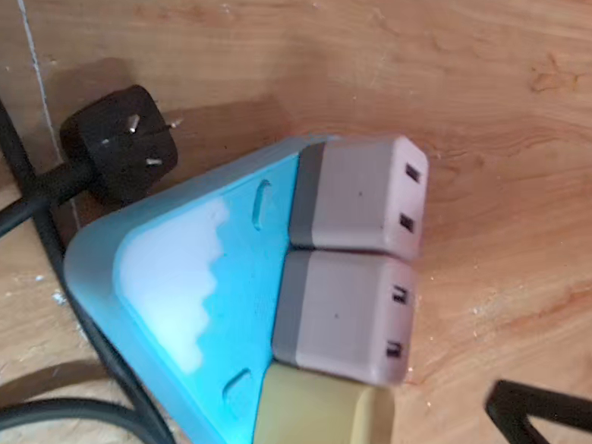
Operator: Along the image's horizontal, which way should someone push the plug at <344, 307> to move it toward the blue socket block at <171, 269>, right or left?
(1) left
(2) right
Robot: 1
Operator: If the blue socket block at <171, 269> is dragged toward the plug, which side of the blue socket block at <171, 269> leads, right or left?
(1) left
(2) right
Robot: 2
